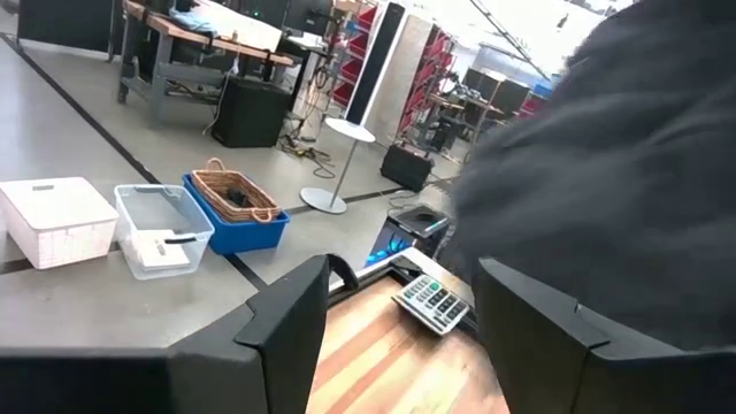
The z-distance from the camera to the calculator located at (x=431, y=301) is 0.7 m.
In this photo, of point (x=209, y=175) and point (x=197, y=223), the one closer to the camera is point (x=197, y=223).
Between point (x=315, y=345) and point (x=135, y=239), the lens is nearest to point (x=315, y=345).
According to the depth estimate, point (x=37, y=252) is 1.5 m from the camera.
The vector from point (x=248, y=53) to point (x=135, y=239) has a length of 2.1 m.
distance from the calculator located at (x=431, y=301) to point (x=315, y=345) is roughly 0.7 m
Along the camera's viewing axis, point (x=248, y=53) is 3.2 m out.
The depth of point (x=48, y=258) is 1.5 m.
